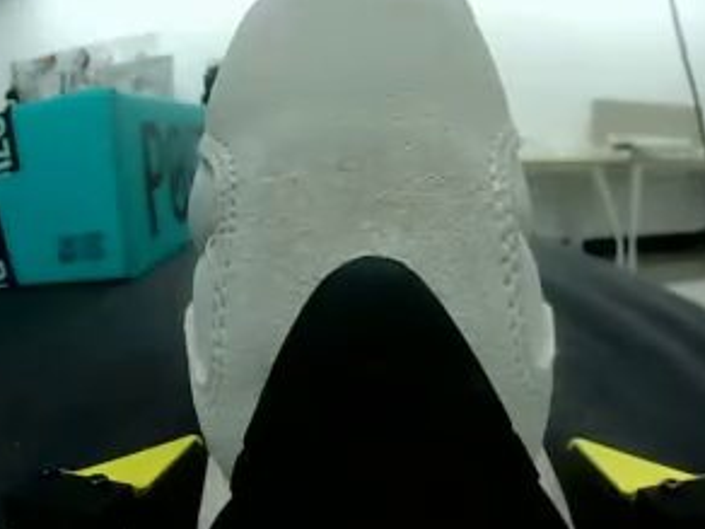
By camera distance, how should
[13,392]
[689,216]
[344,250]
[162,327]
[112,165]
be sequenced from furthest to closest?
1. [689,216]
2. [112,165]
3. [162,327]
4. [13,392]
5. [344,250]

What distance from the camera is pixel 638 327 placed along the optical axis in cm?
22.0

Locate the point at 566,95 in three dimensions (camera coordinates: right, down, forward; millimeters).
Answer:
(1398, -1122, 3030)

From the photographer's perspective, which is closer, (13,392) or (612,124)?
(13,392)

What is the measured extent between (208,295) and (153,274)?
0.343 meters

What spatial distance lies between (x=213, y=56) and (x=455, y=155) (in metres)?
3.206

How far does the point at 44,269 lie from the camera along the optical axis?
38.6 cm

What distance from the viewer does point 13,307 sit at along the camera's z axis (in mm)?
332

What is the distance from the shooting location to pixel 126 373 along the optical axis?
21.9 cm

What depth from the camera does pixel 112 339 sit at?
26.3cm

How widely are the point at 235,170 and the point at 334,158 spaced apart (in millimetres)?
20

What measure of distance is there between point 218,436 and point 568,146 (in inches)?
134.70

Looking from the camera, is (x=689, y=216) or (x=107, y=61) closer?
(x=107, y=61)

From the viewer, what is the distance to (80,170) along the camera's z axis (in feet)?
1.201

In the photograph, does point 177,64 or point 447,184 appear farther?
point 177,64

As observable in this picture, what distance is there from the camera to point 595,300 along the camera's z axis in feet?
0.871

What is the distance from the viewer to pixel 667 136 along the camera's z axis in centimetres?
306.5

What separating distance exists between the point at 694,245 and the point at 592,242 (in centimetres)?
96.2

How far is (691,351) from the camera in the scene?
18.7 cm

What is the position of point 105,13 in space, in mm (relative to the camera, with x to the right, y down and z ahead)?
(-1671, -1649, 2809)

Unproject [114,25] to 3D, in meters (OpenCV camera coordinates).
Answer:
(-1.587, -1.553, 2.830)

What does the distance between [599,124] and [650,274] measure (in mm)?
1056

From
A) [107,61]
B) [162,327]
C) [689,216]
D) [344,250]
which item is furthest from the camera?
[689,216]
